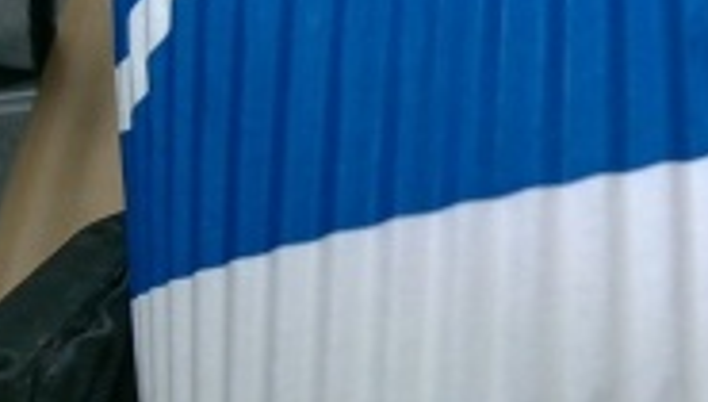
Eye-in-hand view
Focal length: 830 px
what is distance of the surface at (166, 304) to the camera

Depth: 6.5cm.

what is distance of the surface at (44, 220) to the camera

Depth: 28.6cm.

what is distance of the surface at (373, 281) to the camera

Depth: 5.5cm.

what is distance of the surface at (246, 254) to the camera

Depth: 6.0cm.

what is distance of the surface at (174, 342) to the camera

Depth: 6.5cm.

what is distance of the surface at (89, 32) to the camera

Depth: 36.3cm.

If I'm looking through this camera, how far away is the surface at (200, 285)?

I'd say 6.2cm.

